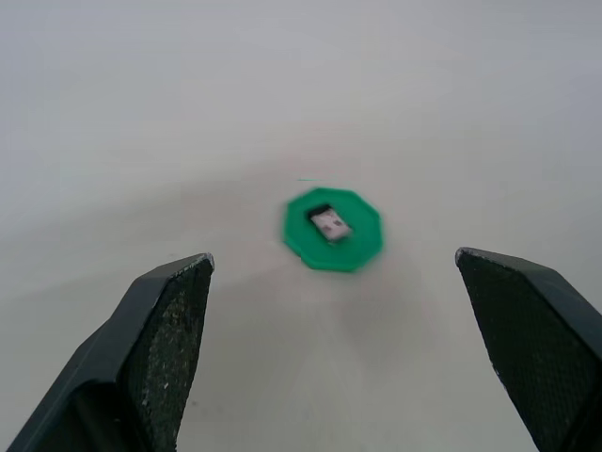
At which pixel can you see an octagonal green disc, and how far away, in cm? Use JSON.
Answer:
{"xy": [333, 230], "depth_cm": 16.9}

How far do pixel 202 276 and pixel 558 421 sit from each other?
8.0cm

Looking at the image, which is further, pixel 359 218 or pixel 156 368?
pixel 359 218

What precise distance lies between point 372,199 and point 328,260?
0.155 ft

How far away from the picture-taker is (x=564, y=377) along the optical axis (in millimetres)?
62

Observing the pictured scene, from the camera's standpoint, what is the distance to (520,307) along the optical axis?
7.4 centimetres

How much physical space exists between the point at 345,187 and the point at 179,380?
0.457 ft

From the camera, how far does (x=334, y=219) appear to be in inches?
6.85

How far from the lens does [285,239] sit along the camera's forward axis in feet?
0.559

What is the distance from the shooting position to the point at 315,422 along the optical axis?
10.0 cm

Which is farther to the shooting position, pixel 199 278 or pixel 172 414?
pixel 199 278

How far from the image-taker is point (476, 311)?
93 mm

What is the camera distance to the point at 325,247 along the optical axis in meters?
0.167

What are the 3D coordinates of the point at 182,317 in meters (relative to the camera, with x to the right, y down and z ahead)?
(-0.025, 0.020, 0.077)

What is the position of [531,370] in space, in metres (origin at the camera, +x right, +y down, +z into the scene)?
(0.045, 0.028, 0.071)

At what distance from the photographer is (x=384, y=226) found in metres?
0.180

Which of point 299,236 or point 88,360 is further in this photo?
point 299,236
